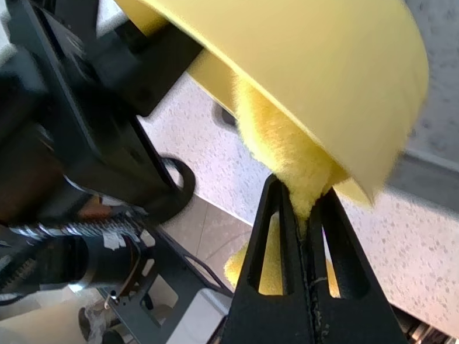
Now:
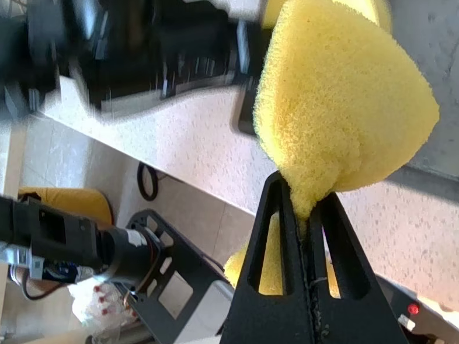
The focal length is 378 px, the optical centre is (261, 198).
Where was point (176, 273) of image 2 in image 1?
[159, 277]
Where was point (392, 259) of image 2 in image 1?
[400, 284]
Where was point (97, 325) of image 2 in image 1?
[89, 296]
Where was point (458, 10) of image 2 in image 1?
out of view
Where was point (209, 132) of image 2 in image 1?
[190, 122]
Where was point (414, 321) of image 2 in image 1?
hidden
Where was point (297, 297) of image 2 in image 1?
on the gripper
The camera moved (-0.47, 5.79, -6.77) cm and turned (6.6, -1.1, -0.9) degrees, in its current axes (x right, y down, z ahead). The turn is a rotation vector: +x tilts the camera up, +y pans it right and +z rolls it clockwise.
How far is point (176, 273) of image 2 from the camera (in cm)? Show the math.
Match in image 1: (159, 277)
Lens distortion: small
Corrected for the turn = (159, 277) rotated by (-6.6, 1.1, 0.9) degrees = (162, 322)
Shift in y = 322 - 273 = 49 px
Pixels from centre = 322 - 198 = 124 px
Depth = (focal length * move down - pixels from centre * move ahead) / shift = (378 * 5.79 - 124 * (-6.77)) / 49 = (2188.62 - (-839.48)) / 49 = 3028.1 / 49 = 61.8 cm
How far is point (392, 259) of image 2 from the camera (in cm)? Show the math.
Match in image 1: (400, 284)
Lens distortion: small
Corrected for the turn = (400, 284) rotated by (-6.6, 1.1, 0.9) degrees = (411, 334)
Shift in y = 334 - 259 = 75 px
Pixels from centre = 334 - 198 = 136 px
Depth = (focal length * move down - pixels from centre * move ahead) / shift = (378 * 5.79 - 136 * (-6.77)) / 75 = (2188.62 - (-920.72)) / 75 = 3109.34 / 75 = 41.5 cm
